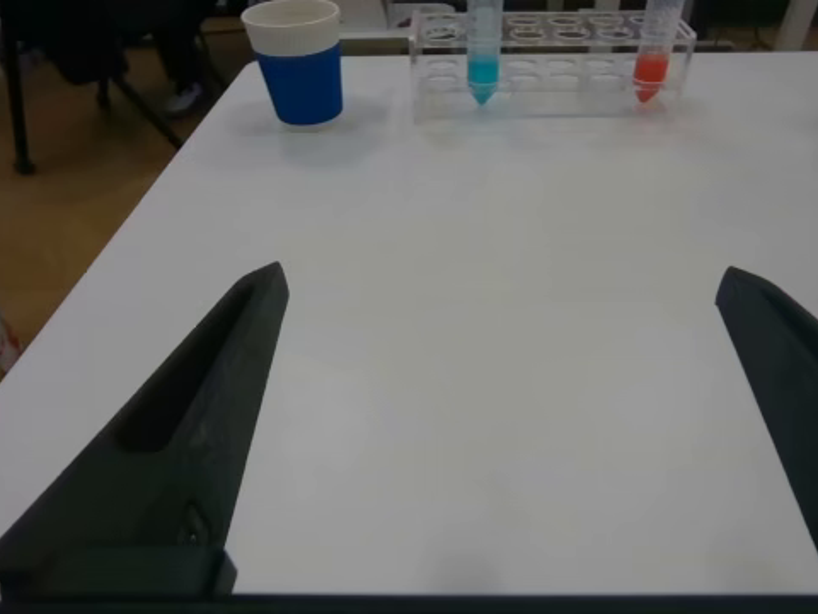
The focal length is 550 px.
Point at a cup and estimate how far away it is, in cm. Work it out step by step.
Location: (311, 70)
Edge pixels: (260, 64), (340, 61)
Size in the image = sqrt((340 - 260)^2 + (64 - 61)^2) = 80 px
True size: about 6.4 cm
Depth = focal length * true size / size in the image = 550 * 6.4 / 80 = 44.0 cm
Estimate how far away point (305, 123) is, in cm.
47.8
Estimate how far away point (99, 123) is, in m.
2.106
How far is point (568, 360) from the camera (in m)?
0.288
